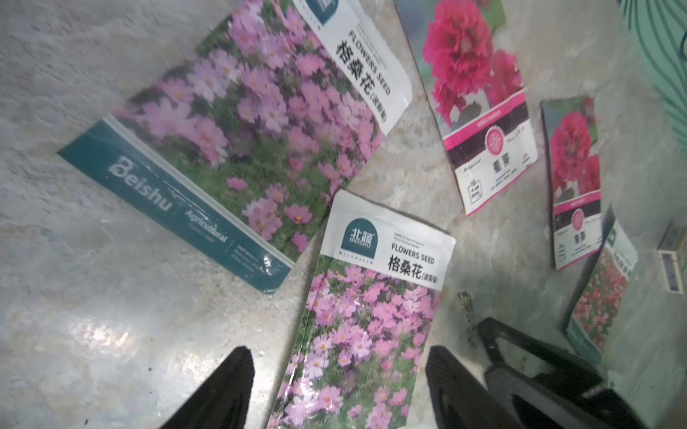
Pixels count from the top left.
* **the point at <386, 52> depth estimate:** 17.3 cm.
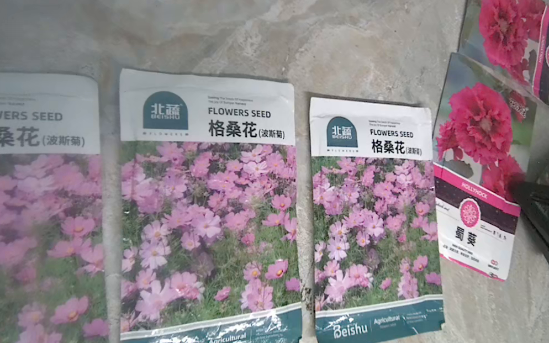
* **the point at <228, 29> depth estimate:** 26.4 cm.
